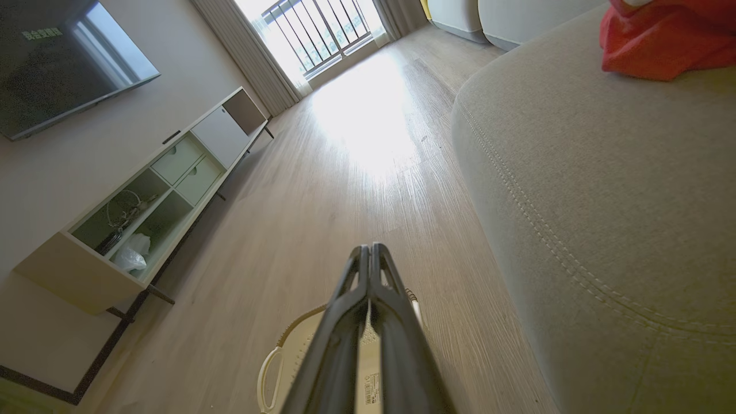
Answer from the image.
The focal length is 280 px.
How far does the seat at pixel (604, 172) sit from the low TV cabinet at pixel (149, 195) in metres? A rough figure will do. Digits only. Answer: 1.8
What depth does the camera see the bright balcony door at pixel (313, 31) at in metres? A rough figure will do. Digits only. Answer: 3.1
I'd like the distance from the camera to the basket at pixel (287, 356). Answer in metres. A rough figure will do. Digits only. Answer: 0.5
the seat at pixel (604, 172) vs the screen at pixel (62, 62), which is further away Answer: screen
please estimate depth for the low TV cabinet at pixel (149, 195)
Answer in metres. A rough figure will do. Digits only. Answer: 1.4
